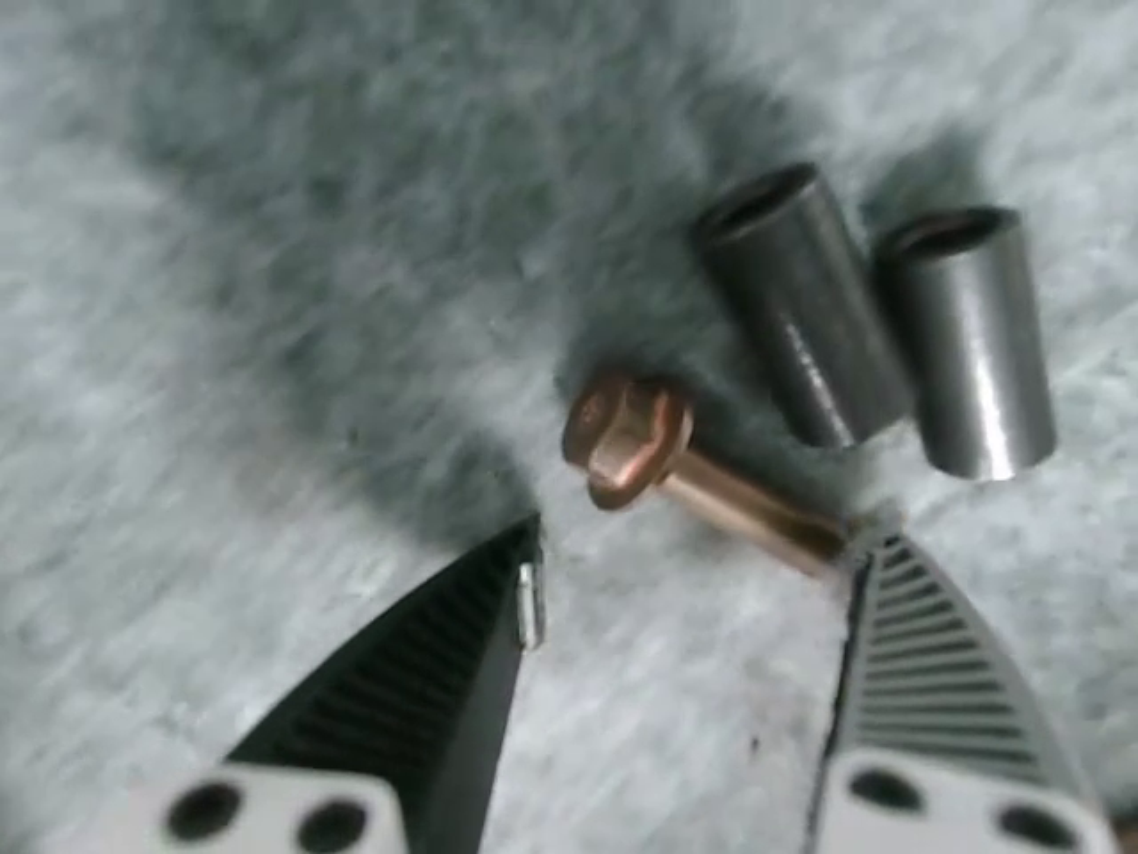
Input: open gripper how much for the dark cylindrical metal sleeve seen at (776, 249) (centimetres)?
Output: approximately 1.7 cm
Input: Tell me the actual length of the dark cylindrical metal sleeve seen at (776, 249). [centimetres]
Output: approximately 3.8 cm
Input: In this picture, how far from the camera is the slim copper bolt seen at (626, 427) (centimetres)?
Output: approximately 10.8 cm
